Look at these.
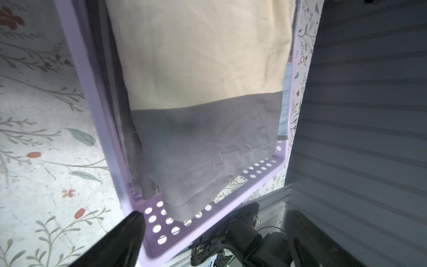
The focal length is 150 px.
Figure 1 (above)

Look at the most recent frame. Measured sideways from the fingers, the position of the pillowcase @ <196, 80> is 0.014 m to the left.
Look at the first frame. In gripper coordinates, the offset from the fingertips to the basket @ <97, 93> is 0.069 m to the left, 0.068 m up and 0.027 m forward.
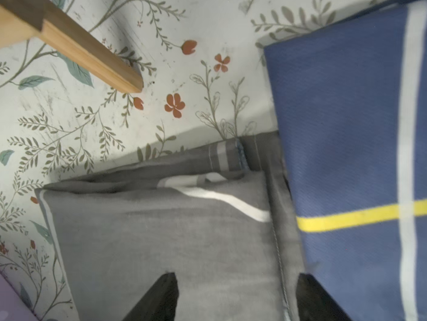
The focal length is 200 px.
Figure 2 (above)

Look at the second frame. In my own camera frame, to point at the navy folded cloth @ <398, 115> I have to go up.
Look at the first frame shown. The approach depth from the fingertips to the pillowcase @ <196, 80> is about 0.068 m.
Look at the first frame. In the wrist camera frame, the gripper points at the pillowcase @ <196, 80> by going up.
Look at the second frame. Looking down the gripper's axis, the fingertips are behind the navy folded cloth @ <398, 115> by 0.051 m.
